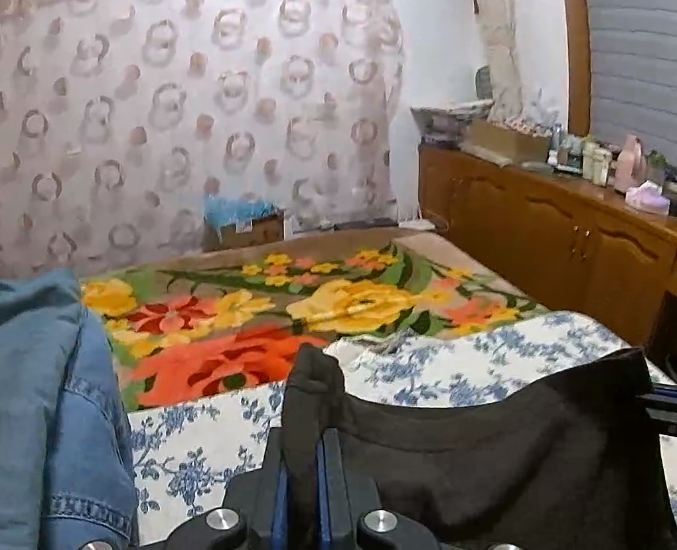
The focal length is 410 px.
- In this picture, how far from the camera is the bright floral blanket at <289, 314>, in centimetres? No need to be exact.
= 93
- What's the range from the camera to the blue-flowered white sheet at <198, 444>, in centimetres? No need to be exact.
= 26
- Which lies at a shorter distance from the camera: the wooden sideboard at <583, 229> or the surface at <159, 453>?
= surface at <159, 453>
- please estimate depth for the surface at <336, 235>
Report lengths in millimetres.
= 1439
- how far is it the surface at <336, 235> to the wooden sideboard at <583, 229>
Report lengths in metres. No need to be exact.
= 0.90
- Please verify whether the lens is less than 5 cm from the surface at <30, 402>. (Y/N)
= N
